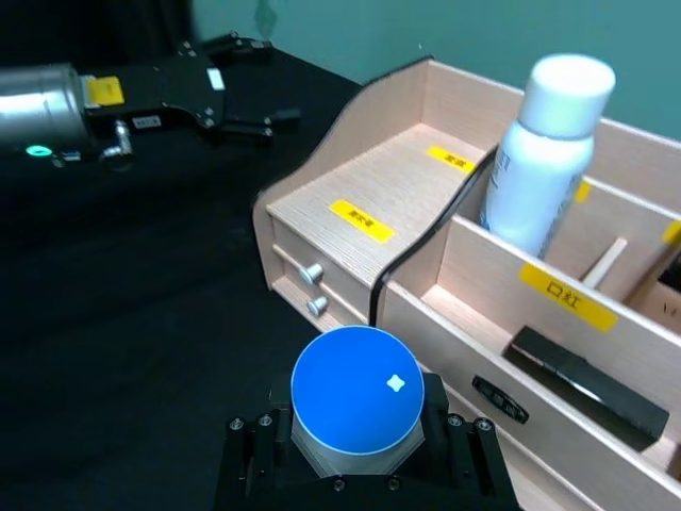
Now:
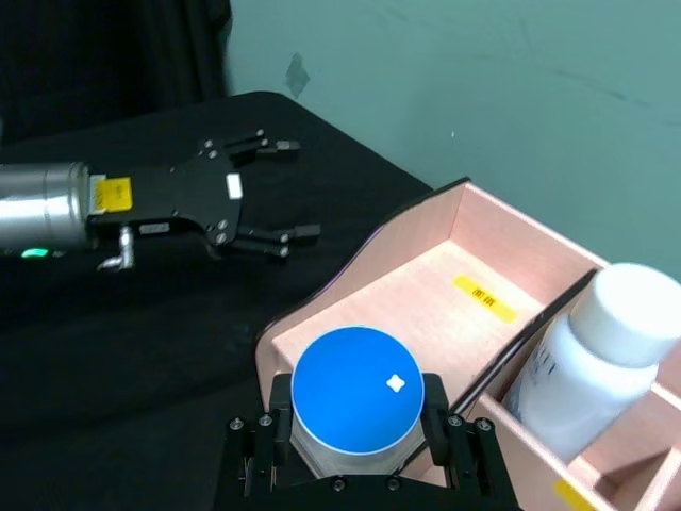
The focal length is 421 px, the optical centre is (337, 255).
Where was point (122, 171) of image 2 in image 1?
[109, 73]
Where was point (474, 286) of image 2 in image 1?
[445, 154]
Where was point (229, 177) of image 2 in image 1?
[210, 71]
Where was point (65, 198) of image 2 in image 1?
[61, 92]
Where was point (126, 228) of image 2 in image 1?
[120, 121]
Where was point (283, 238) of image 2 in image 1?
[266, 121]
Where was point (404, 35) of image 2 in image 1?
out of view
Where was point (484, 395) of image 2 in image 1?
[457, 215]
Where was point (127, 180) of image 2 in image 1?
[115, 79]
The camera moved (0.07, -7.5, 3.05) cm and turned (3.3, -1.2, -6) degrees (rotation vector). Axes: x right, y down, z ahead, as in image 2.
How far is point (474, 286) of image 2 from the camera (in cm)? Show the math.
Same point in image 1: (445, 154)
Lens distortion: small
With the camera's turn undone = (445, 154) rotated by (-3.3, 1.2, 6) degrees = (462, 191)
Shift in y = 191 - 286 = -95 px
Pixels from centre = 191 - 255 = -64 px
Depth = (focal length * move down - pixels from centre * move ahead) / shift = (421 * (-7.5) - (-64) * 3.05) / (-95) = (-3157.5 - (-195.2)) / (-95) = -2962.3 / (-95) = 31.2 cm
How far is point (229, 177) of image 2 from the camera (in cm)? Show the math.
Same point in image 1: (210, 71)
Lens distortion: small
With the camera's turn undone = (210, 71) rotated by (-3.3, 1.2, 6) degrees = (240, 89)
Shift in y = 89 - 177 = -88 px
Pixels from centre = 89 - 255 = -166 px
Depth = (focal length * move down - pixels from centre * move ahead) / shift = (421 * (-7.5) - (-166) * 3.05) / (-88) = (-3157.5 - (-506.3)) / (-88) = -2651.2 / (-88) = 30.1 cm
